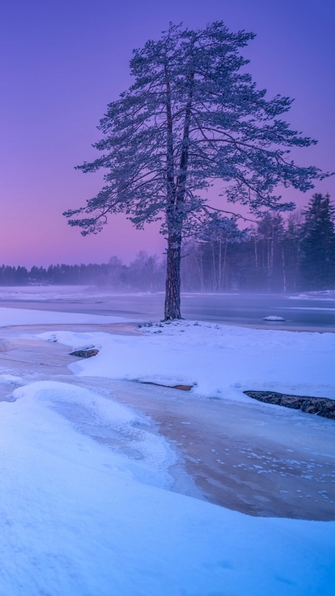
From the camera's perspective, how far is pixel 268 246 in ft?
199

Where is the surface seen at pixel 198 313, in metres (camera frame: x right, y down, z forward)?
(2.15, 1.06, 25.03)

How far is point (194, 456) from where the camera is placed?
12.6ft

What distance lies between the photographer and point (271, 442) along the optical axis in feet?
14.2

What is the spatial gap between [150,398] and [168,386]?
937 mm

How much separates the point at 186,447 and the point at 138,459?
70cm

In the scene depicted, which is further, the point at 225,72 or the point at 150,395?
the point at 225,72

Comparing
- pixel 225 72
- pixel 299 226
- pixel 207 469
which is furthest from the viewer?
pixel 299 226

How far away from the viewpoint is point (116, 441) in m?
4.01

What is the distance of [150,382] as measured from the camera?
7.09 m

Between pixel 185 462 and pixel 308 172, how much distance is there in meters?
11.3

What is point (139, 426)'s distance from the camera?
4.60 meters

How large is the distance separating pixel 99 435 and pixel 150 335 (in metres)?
7.42

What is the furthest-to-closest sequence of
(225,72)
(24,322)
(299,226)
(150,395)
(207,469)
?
(299,226)
(24,322)
(225,72)
(150,395)
(207,469)

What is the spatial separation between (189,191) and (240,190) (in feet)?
6.27

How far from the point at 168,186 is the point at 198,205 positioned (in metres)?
1.69

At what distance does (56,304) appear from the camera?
1341 inches

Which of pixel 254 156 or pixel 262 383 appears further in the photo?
pixel 254 156

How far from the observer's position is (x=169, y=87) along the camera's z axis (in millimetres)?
13551

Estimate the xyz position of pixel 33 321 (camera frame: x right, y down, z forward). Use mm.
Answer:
(-6679, 1172, 17848)

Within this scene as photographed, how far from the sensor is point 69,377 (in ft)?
23.7

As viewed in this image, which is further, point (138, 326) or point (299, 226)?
point (299, 226)

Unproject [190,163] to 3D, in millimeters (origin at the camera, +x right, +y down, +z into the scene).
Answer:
(900, -5204, 13859)
